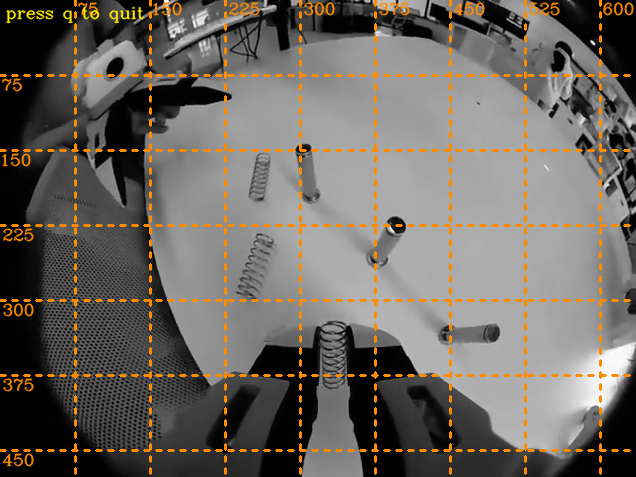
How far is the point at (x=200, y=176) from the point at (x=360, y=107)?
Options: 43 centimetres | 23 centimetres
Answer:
23 centimetres
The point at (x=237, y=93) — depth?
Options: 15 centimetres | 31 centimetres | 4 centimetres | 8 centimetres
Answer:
31 centimetres
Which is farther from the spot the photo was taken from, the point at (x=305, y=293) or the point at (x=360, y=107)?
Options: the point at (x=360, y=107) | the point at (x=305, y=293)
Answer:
the point at (x=360, y=107)
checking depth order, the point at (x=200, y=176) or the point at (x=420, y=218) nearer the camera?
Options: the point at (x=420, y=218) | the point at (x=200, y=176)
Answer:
the point at (x=420, y=218)
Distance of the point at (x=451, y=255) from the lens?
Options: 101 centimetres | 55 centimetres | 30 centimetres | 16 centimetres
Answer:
16 centimetres
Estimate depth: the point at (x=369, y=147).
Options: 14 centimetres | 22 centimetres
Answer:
22 centimetres
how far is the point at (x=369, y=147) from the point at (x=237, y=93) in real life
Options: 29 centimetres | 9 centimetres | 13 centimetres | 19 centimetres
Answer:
29 centimetres
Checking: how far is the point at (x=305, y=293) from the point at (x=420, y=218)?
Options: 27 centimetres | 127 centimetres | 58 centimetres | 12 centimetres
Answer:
12 centimetres
